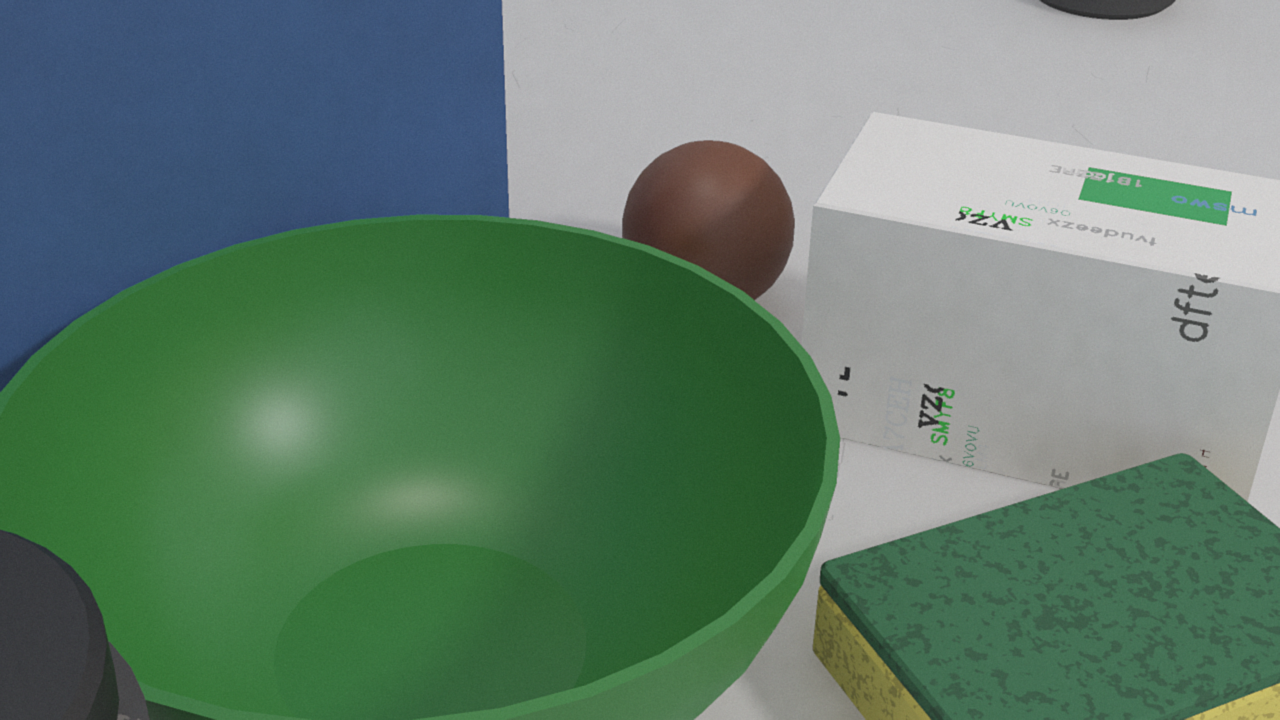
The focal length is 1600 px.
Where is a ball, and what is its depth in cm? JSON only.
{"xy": [714, 213], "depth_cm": 49.7}
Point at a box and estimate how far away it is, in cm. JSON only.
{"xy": [1044, 304], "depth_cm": 42.9}
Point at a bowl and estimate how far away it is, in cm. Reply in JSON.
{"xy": [427, 474], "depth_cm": 43.9}
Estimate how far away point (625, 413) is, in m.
0.432
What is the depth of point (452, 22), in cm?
44.3
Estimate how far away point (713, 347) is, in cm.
41.3
